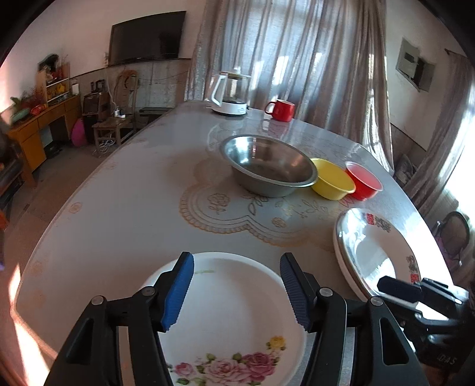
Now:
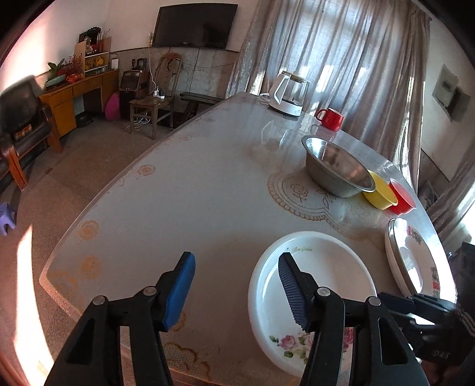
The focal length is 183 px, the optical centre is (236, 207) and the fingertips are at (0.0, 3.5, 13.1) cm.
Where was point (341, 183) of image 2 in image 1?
[266, 184]
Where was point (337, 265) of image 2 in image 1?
[244, 284]
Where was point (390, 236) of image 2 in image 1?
[338, 233]
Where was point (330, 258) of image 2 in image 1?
[232, 278]
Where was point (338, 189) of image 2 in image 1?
[268, 190]
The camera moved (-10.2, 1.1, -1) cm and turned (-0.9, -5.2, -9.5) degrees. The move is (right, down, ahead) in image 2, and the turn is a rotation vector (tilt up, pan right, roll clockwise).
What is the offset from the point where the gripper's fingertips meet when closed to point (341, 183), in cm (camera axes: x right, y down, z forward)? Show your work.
Match in image 1: (266, 184)
Lens distortion: too large to triangulate
Estimated depth ≈ 27.1 cm
Right of the camera ≈ 17.8 cm
Down from the camera ≈ -4.1 cm
From the fingertips = (right, down, depth) - fingertips = (17.8, -4.1, 27.1) - (0.0, 3.5, 13.1) = (17.8, -7.6, 14.0) cm
Would the fingertips close on that exact spot? no
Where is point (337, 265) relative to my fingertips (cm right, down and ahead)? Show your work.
Match in image 1: (244, 284)
Lens distortion: too large to triangulate
Estimated depth ≈ 18.2 cm
Right of the camera ≈ 11.7 cm
Down from the camera ≈ 6.7 cm
From the fingertips = (right, down, depth) - fingertips = (11.7, 6.7, 18.2) - (0.0, 3.5, 13.1) = (11.7, 3.2, 5.1) cm
Would the fingertips close on that exact spot? no
